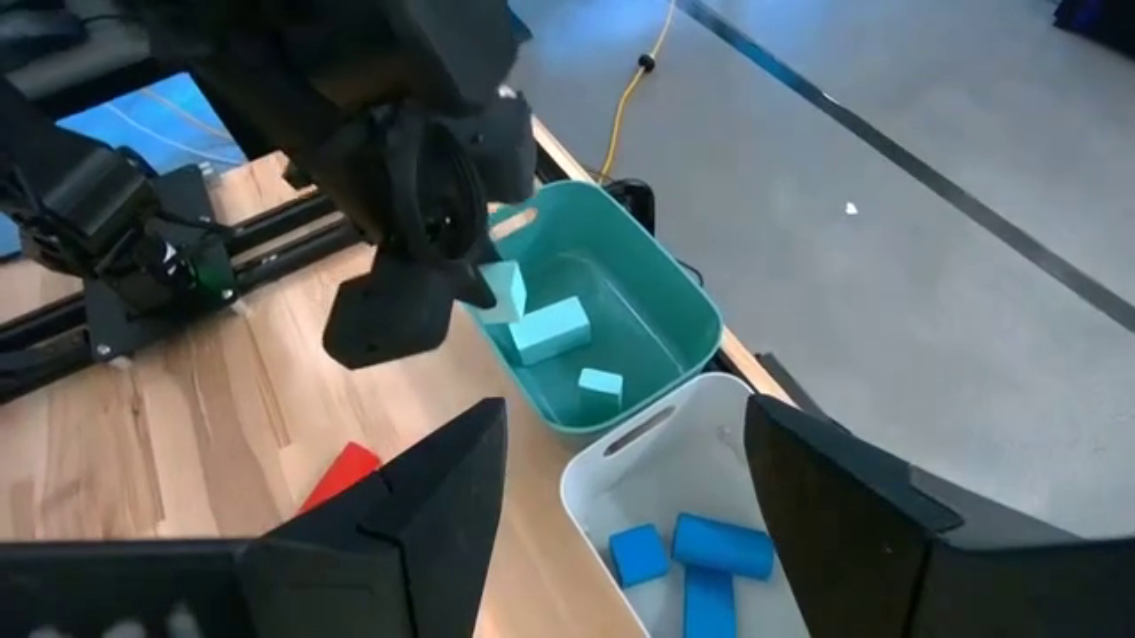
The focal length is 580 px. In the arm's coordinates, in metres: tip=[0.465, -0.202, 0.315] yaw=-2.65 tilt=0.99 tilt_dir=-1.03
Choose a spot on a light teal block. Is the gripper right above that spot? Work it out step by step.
Light teal block: pixel (554, 328)
Where the gripper would land: below the picture
Gap right in the picture ~ -0.052 m
Gap up in the picture ~ 0.213 m
Picture right, in the arm's axes = (cos(yaw), sin(yaw)) = (cos(-2.65), sin(-2.65)) = (-0.882, -0.472)
Picture up, in the arm's axes = (-sin(yaw), cos(yaw)) = (0.472, -0.882)
Move = gap right * picture right + gap up * picture up = -0.052 * (-0.882, -0.472) + 0.213 * (0.472, -0.882) = (0.146, -0.163) m
Target = tip + move = (0.465, -0.202) + (0.146, -0.163) = (0.611, -0.365) m
Length of the move = sqrt(0.146**2 + (-0.163)**2) = 0.219 m
Lined up (within 0.02 m)? 0.219 >= 0.02, so no
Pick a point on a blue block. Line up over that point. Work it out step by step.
Blue block: pixel (719, 546)
Where the gripper would land: below the picture
Gap right in the picture ~ 0.055 m
Gap up in the picture ~ 0.050 m
Picture right, in the arm's axes = (cos(yaw), sin(yaw)) = (cos(-2.65), sin(-2.65)) = (-0.882, -0.472)
Picture up, in the arm's axes = (-sin(yaw), cos(yaw)) = (0.472, -0.882)
Move = gap right * picture right + gap up * picture up = 0.055 * (-0.882, -0.472) + 0.050 * (0.472, -0.882) = (-0.025, -0.070) m
Target = tip + move = (0.465, -0.202) + (-0.025, -0.070) = (0.440, -0.272) m
Length of the move = sqrt((-0.025)**2 + (-0.070)**2) = 0.074 m
Lined up before the move (within 0.02 m)? 0.074 >= 0.02, so no
